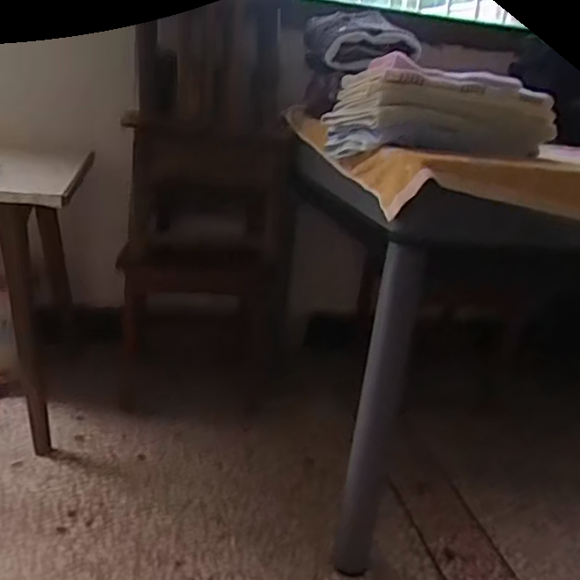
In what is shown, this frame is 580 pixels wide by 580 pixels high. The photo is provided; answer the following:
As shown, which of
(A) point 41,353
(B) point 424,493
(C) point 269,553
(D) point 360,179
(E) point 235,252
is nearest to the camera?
(D) point 360,179

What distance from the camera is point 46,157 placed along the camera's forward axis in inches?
75.74

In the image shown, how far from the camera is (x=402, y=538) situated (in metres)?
1.232

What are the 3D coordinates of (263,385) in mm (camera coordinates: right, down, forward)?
(-87, 308, 1967)

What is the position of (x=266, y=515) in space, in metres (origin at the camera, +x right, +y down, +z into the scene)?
(-0.050, 0.480, 1.296)

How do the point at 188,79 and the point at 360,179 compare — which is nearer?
the point at 360,179

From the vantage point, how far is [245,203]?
1.777 m

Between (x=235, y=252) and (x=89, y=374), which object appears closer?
(x=89, y=374)

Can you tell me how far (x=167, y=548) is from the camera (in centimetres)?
117.8

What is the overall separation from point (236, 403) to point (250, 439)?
43.5 centimetres

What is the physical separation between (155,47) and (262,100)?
332 mm

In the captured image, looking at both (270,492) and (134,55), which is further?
(134,55)

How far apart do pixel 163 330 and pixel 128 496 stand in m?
0.808

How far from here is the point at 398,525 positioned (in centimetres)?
125.4

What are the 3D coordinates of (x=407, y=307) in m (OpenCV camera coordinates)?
(0.201, 0.029, 1.040)

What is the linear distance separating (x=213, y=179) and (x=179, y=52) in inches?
14.18

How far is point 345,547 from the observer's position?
1.191 meters

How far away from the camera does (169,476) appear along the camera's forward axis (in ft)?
4.614

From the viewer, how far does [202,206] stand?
1849 millimetres

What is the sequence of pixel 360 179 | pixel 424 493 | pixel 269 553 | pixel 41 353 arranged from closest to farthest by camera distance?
pixel 360 179, pixel 269 553, pixel 424 493, pixel 41 353

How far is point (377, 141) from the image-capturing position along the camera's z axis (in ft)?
3.349

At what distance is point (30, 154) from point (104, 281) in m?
0.464

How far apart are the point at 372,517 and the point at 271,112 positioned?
1.096 meters
